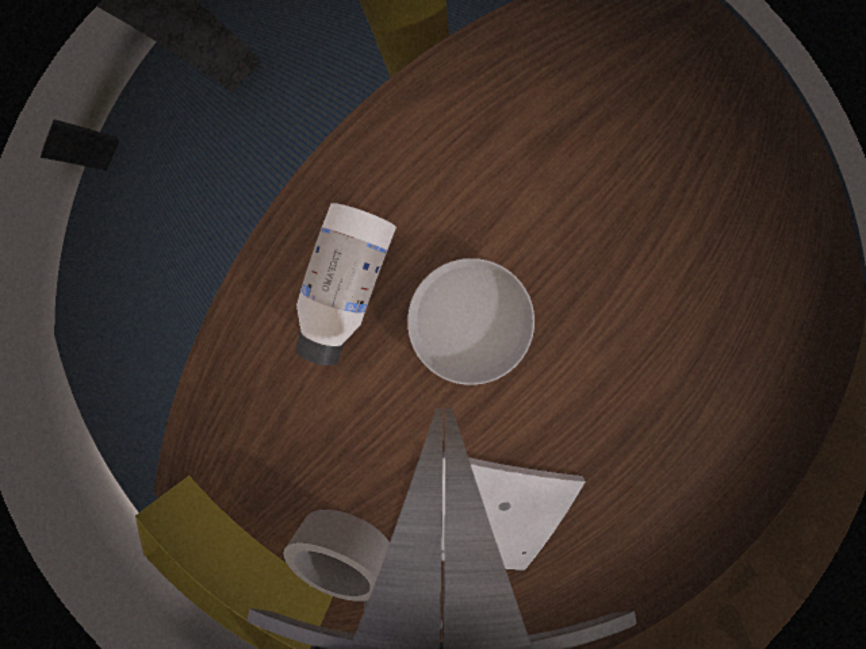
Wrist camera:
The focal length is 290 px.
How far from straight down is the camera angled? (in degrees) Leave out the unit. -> 9
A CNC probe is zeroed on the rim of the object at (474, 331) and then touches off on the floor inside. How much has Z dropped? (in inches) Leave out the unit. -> 0.5
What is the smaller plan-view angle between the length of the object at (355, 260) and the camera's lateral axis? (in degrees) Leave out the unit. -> 69
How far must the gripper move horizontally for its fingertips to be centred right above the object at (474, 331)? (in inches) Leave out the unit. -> 1.6
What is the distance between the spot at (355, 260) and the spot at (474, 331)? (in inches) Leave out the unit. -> 3.4
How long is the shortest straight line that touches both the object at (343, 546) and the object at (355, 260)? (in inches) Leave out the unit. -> 6.2
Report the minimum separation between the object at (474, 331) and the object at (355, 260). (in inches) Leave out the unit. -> 1.0
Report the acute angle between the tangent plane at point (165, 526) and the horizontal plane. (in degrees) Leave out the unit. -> 90
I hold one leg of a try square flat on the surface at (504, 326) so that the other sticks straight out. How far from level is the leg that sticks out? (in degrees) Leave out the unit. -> 90
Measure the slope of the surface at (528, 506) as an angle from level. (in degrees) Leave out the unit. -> 0
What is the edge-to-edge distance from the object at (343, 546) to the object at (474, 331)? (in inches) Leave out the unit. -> 6.6
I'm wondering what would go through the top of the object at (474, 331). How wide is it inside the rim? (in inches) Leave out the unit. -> 3.0
